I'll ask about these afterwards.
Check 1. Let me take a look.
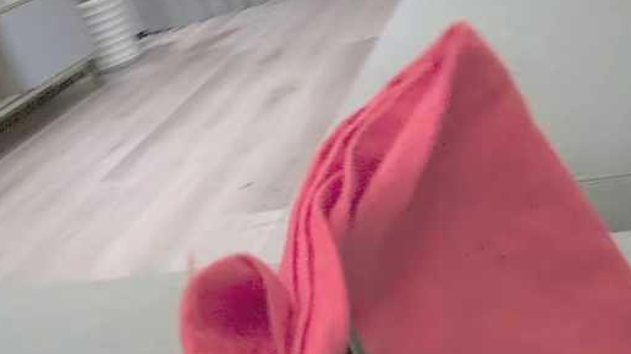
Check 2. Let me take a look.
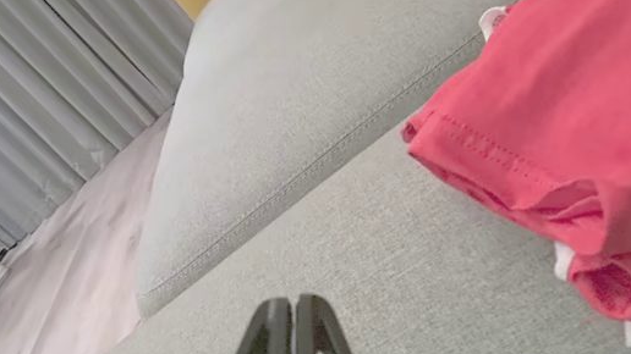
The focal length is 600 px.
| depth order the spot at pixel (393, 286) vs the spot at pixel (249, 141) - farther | The spot at pixel (249, 141). |
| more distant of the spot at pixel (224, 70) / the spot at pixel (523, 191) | The spot at pixel (224, 70). |
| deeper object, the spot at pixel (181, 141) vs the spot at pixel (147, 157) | The spot at pixel (147, 157). |
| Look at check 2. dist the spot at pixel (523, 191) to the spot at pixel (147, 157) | 2.97 meters. |
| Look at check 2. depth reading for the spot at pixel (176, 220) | 0.66 meters. |
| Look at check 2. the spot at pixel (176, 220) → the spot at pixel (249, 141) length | 0.12 meters. |
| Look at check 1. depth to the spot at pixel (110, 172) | 1.84 meters. |
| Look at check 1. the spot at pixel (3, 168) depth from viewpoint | 2.26 meters. |
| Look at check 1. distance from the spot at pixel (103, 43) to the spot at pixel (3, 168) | 1.16 meters. |
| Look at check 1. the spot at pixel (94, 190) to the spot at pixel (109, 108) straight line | 0.90 meters. |
